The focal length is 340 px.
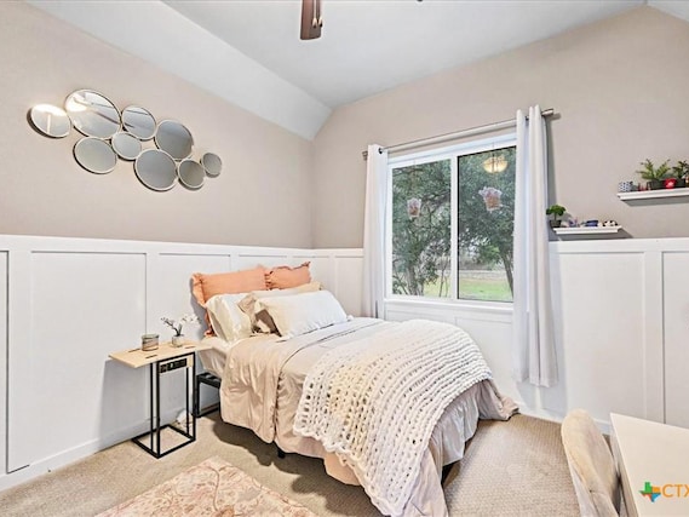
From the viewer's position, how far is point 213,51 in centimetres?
271

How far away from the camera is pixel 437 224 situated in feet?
10.7

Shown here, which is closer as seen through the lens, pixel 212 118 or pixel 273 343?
pixel 273 343

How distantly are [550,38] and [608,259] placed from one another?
1720 millimetres

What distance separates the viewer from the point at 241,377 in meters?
2.14

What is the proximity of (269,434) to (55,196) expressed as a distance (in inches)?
75.1

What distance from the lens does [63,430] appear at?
2.08m

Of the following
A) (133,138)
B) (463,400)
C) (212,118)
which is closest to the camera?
(463,400)

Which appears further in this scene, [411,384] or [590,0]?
[590,0]

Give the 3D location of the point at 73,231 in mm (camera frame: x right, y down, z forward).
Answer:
(-1689, -167, 2192)

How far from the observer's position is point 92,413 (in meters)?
2.20

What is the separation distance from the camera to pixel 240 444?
228cm

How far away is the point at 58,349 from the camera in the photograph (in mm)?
2062

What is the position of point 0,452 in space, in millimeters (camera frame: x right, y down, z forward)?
(-1804, 1018, 1860)

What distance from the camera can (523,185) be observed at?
2.50m

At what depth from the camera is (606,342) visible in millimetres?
2282

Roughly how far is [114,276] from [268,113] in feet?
6.77

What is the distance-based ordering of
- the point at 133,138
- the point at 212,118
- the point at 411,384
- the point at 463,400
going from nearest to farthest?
the point at 411,384
the point at 463,400
the point at 133,138
the point at 212,118

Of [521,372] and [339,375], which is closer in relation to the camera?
[339,375]

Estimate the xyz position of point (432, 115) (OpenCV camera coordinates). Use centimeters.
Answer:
(82, -132, 313)

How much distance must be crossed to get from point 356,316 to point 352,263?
1.85ft

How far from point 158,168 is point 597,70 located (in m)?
3.25

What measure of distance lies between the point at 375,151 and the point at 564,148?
62.9 inches
